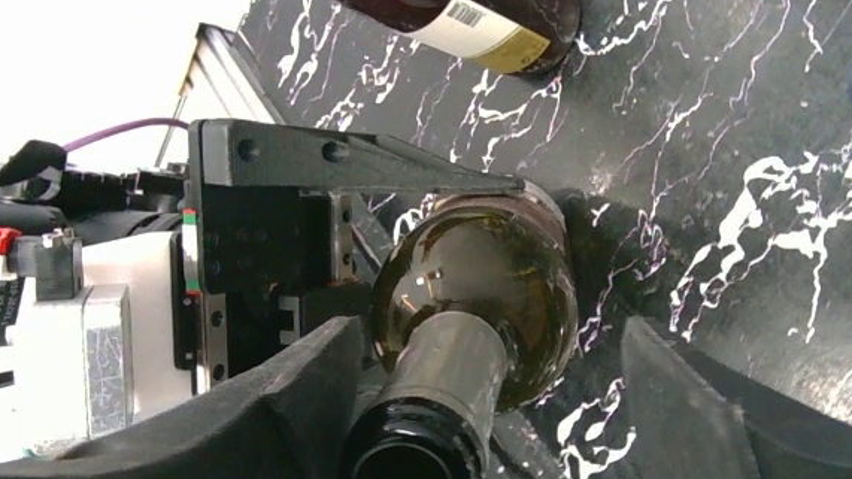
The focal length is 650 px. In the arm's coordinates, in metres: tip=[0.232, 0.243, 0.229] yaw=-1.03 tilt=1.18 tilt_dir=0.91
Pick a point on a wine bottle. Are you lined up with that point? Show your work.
Wine bottle: pixel (423, 437)
Spot straight below the gripper: (787, 336)
Offset right in the image ≈ 0.001 m
Offset up in the image ≈ -0.023 m
Image right, in the arm's axes = (cos(yaw), sin(yaw)) = (cos(-1.03), sin(-1.03)) = (0.515, -0.857)
Image up, in the arm's axes = (-sin(yaw), cos(yaw)) = (0.857, 0.515)
Move = offset right · image right + offset up · image up = 0.001 · (0.515, -0.857) + (-0.023) · (0.857, 0.515) = (-0.019, -0.013) m
New position = tip + move = (0.232, 0.243) + (-0.019, -0.013) = (0.213, 0.230) m
Distance to move = √((-0.019)² + (-0.013)²) = 0.023 m
Lined up (within 0.02 m)? 0.023 ≥ 0.02, so no
